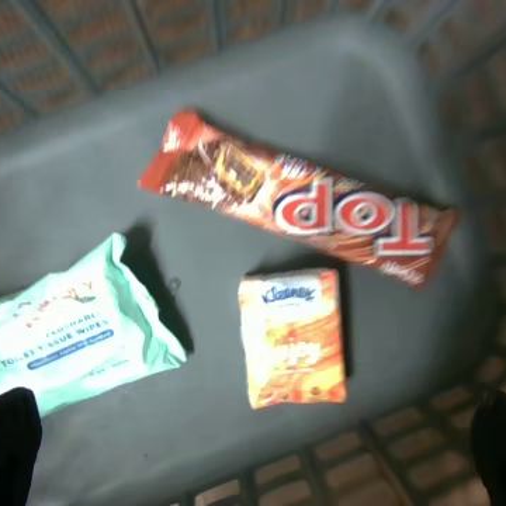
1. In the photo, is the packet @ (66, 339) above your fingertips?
Yes.
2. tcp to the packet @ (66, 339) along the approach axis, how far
12.6 cm.
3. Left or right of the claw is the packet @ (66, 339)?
Left.
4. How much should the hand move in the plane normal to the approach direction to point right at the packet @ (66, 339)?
9.8 cm left, 7.5 cm down.
